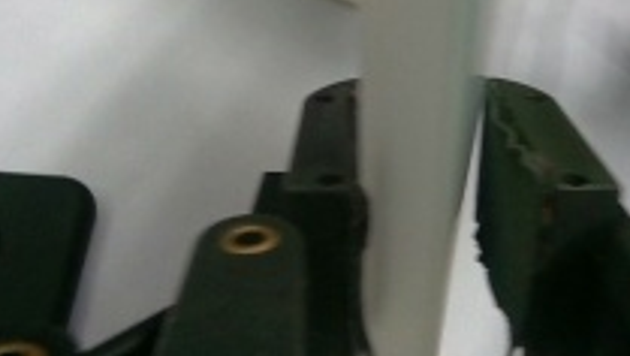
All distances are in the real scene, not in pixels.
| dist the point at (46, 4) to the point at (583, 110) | 23.9 cm. |
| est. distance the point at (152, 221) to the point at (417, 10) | 17.1 cm. |
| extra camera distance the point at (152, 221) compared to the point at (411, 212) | 14.4 cm. |
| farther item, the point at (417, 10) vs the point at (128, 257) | The point at (128, 257). |
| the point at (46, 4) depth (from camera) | 27.8 cm. |
